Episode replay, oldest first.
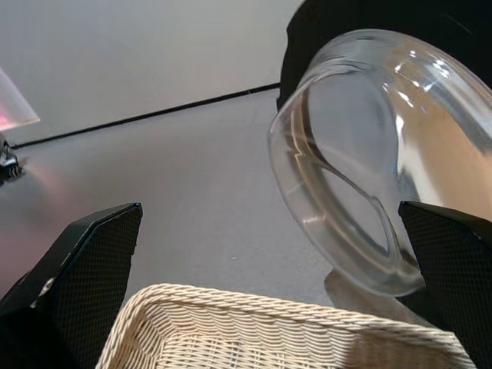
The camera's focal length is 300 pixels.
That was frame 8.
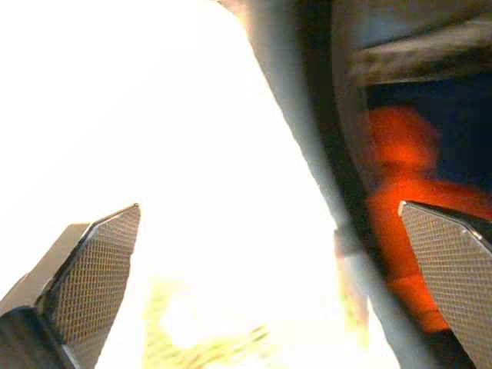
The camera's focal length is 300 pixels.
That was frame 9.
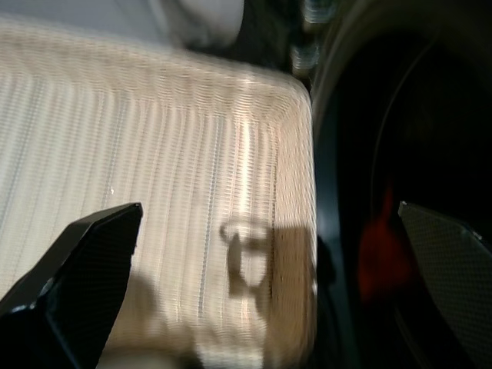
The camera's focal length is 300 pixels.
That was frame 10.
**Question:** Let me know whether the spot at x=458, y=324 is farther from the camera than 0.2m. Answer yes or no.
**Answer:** no

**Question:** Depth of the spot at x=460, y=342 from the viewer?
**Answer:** About 0.078m.

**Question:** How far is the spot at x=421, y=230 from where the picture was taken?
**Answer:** Close to 0.093m.

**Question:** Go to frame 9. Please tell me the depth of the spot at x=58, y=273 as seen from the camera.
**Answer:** The camera is 0.065m from the spot at x=58, y=273.

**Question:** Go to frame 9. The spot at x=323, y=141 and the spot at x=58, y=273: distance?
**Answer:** That's roughly 0.134m.

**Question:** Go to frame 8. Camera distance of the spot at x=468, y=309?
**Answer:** 0.075m or so.

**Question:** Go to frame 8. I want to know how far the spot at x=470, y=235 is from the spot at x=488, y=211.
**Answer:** Close to 0.161m.

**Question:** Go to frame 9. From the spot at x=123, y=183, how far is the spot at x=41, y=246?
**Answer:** Looks like 0.047m.

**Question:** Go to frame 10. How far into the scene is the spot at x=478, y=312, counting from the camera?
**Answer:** Maybe 0.073m.

